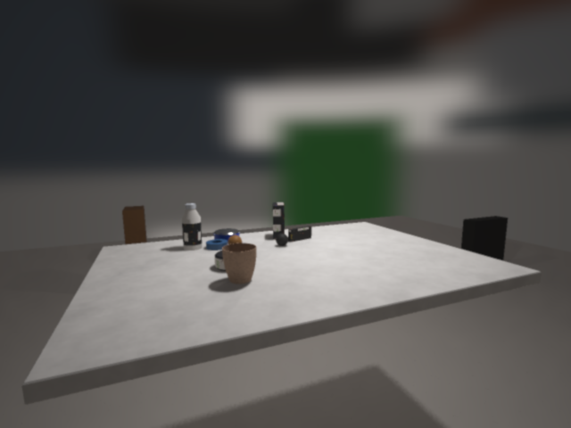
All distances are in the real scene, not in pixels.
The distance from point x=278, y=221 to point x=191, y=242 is 11.4 inches.
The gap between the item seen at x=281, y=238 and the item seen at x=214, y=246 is 5.9 inches.
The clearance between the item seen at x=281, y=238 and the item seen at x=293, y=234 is 1.2 inches.
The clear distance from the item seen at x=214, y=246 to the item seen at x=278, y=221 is 6.2 inches.
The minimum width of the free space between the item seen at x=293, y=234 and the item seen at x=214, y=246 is 7.8 inches.
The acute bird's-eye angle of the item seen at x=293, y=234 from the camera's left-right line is 36 deg.
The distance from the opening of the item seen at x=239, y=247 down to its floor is 2.8 inches.
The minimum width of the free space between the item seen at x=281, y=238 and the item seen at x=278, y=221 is 2.1 inches.
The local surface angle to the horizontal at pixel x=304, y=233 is 89 deg.
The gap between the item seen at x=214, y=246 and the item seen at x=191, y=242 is 0.5 inches.
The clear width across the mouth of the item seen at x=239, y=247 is 2.9 inches.
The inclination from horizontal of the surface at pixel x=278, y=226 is 90 deg.
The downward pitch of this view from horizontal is 9 deg.
